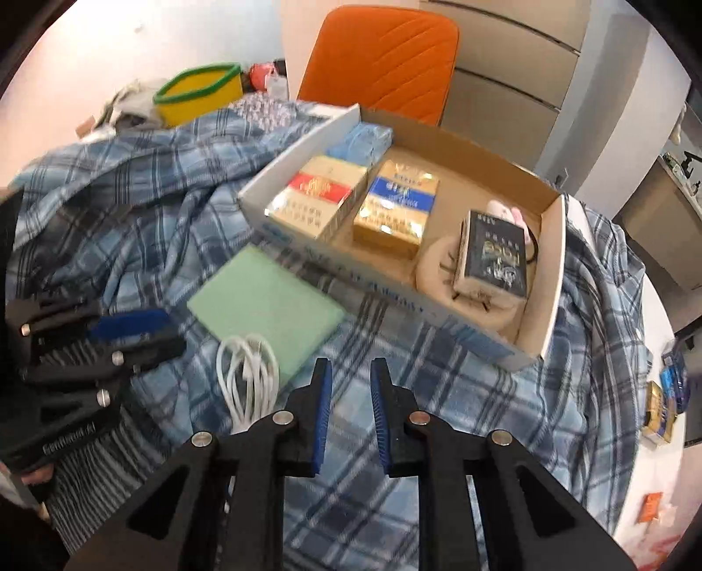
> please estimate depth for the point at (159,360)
Somewhere near 12.0 centimetres.
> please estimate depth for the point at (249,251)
Somewhere near 20.2 centimetres.
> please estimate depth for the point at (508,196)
Somewhere near 23.2 centimetres.
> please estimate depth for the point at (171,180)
Somewhere near 20.3 centimetres.
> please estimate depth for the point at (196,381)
Somewhere near 14.3 centimetres.
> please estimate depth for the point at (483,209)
Somewhere near 22.6 centimetres.
